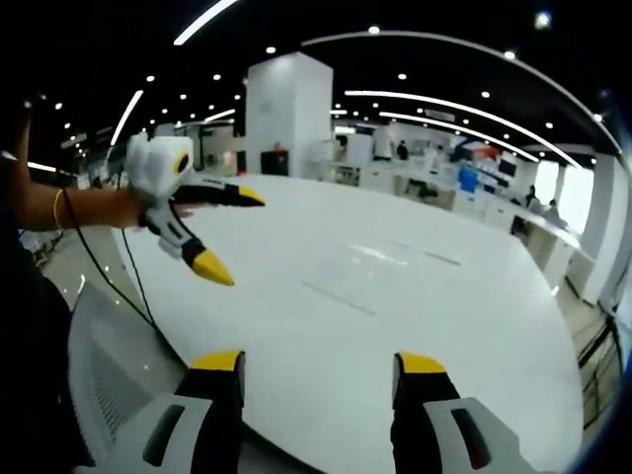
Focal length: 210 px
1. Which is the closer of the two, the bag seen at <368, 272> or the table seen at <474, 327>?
The table.
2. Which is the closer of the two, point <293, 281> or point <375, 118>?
Point <293, 281>.
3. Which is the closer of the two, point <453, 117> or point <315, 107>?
Point <315, 107>.
